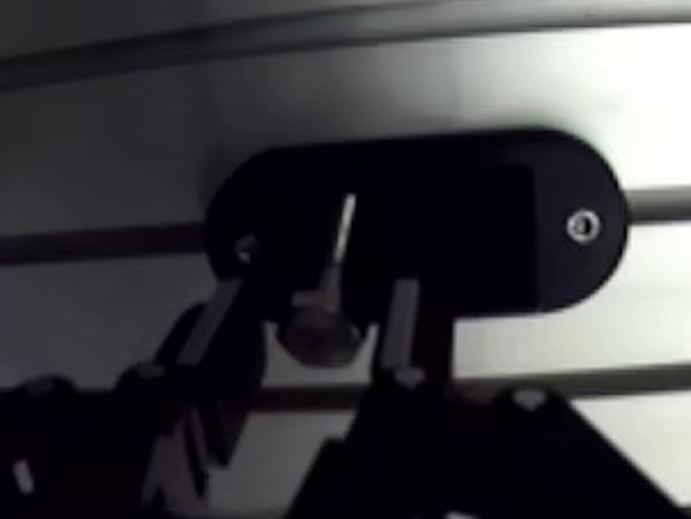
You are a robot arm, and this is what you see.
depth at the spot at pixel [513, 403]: 12.8 cm.
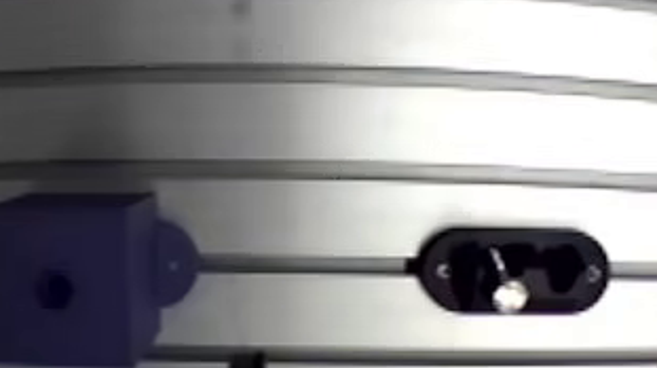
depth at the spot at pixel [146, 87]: 41.6 cm.
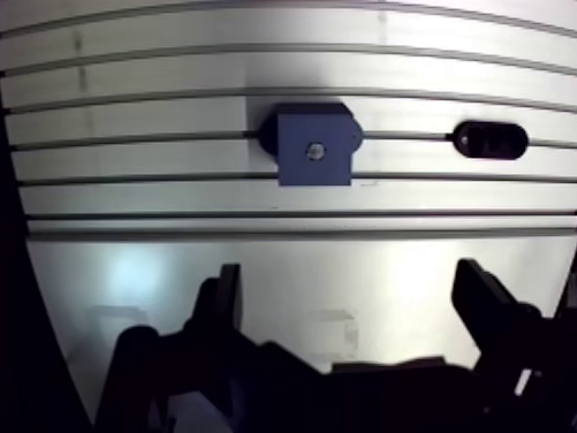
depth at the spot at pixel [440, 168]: 51.9 cm.
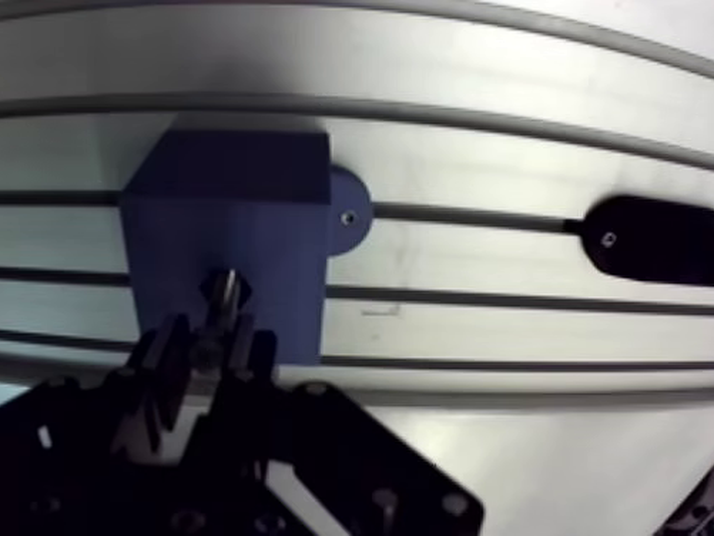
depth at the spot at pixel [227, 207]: 18.0 cm.
